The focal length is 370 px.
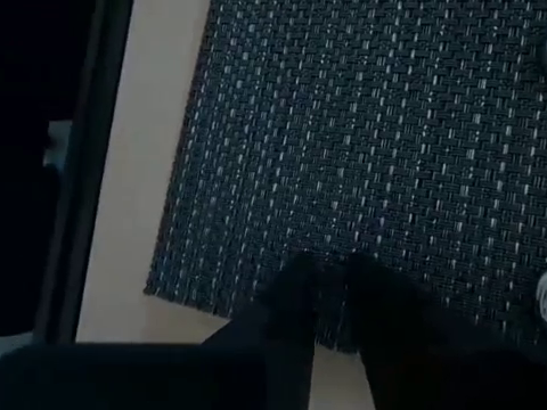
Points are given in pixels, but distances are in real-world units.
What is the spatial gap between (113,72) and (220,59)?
1.69 inches

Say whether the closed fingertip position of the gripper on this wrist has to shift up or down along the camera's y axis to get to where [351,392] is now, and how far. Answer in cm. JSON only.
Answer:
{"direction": "down", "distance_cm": 3.2}

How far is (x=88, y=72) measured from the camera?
0.136 metres

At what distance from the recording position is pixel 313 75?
114 mm

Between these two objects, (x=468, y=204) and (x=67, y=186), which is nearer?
(x=468, y=204)

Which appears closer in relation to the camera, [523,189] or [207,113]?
[523,189]

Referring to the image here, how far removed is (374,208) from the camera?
103 mm

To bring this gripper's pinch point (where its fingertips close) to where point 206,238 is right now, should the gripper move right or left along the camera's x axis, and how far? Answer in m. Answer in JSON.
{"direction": "left", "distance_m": 0.039}

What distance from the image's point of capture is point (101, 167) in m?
0.137

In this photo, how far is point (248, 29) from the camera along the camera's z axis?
0.124m

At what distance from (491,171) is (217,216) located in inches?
3.18

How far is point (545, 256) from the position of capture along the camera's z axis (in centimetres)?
8.7

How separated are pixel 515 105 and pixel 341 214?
5.5 cm

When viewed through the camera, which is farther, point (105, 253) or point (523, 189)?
point (105, 253)

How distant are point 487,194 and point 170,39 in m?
0.115

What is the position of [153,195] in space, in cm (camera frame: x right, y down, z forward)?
(-4.1, -0.3, 12.8)

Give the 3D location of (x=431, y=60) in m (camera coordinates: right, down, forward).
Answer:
(0.045, -0.041, 0.102)

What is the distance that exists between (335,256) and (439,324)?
1.75 inches

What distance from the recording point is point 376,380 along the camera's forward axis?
8.0 centimetres

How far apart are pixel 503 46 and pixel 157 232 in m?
0.118

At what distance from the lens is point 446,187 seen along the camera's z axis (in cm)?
9.7

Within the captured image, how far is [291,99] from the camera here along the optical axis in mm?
116

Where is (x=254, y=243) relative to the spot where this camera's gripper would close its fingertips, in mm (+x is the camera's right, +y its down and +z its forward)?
(-23, -7, 6)

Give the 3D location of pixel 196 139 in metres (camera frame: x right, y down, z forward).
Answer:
(-0.026, -0.022, 0.125)

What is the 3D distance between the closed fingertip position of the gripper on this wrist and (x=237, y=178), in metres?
0.041
